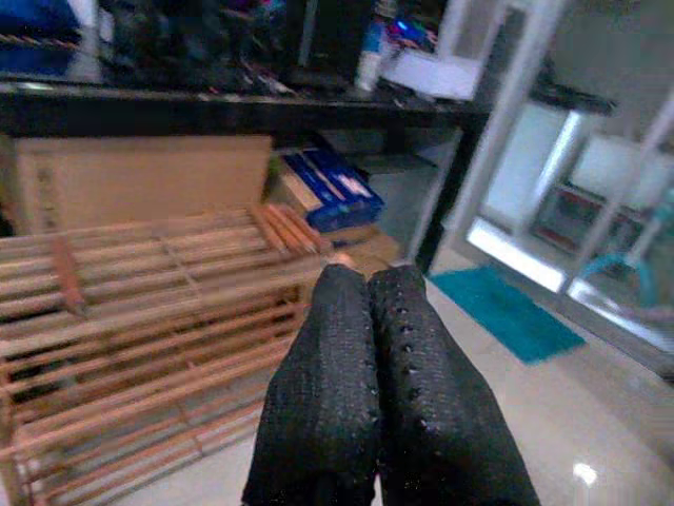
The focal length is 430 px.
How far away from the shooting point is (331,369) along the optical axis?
0.198 ft

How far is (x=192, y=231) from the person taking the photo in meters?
0.794

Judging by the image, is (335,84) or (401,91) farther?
(401,91)

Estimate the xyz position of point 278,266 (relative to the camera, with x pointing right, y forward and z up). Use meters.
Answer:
(-0.109, 0.774, -0.031)

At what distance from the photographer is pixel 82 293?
0.584 m

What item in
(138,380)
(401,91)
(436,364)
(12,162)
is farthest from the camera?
(401,91)

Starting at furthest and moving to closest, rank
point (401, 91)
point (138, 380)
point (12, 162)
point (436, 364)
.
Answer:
1. point (401, 91)
2. point (138, 380)
3. point (12, 162)
4. point (436, 364)

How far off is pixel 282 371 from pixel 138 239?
2.470 ft

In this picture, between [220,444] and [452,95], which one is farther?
[452,95]

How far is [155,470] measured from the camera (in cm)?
83.2

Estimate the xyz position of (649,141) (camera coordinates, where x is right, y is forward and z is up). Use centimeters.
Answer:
(95.8, 130.0, 33.2)

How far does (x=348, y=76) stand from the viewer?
38.52 inches

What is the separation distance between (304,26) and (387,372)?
3.037 feet

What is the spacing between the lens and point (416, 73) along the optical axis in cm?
119.4

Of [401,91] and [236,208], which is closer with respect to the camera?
[236,208]

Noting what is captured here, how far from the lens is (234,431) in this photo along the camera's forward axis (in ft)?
3.010

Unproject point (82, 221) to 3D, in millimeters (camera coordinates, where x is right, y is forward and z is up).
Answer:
(-459, 755, 50)

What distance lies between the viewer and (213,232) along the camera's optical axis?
0.813 metres

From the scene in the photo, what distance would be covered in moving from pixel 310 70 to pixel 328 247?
39.8 centimetres

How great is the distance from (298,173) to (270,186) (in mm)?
79

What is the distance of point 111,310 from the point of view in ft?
1.895

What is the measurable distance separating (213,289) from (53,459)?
509mm

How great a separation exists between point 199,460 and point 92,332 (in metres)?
0.456
